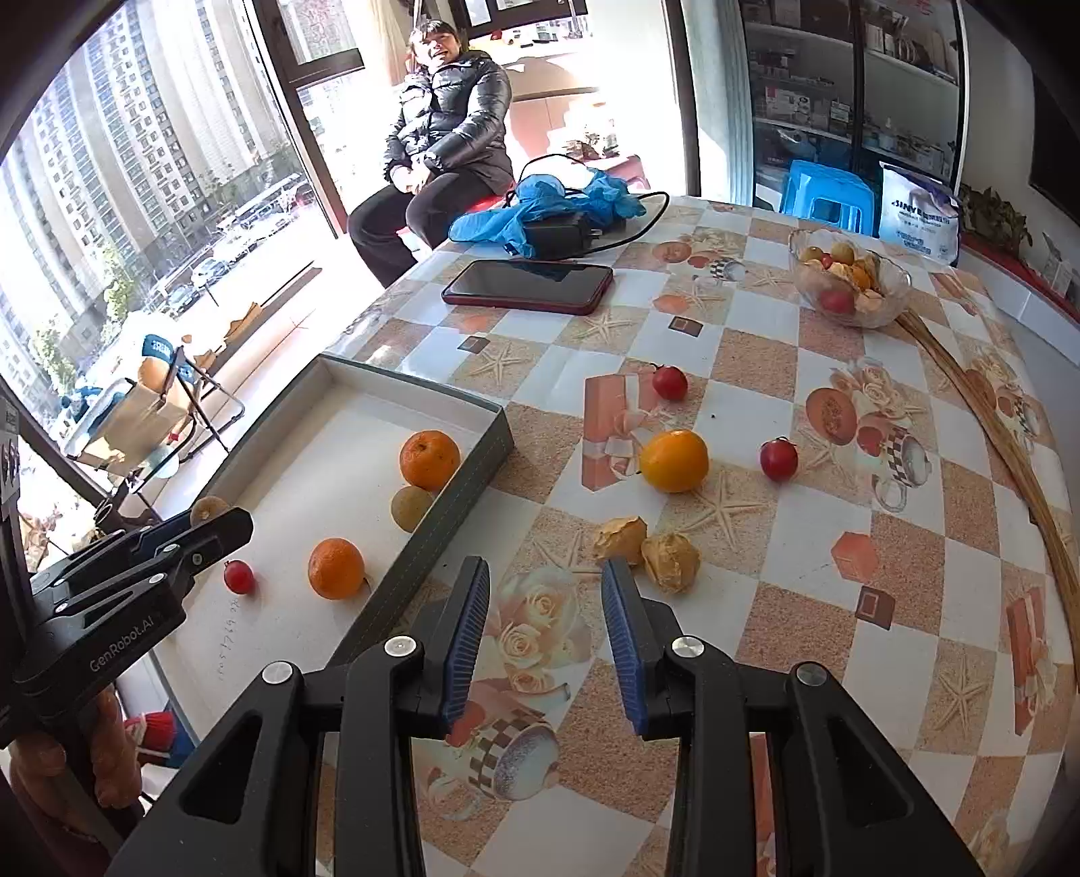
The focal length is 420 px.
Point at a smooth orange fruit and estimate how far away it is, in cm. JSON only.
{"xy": [676, 458], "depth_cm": 20.6}
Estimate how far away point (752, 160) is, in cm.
110.4
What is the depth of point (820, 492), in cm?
20.4
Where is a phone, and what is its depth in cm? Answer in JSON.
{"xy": [560, 287], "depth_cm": 35.3}
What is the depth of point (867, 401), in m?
0.23
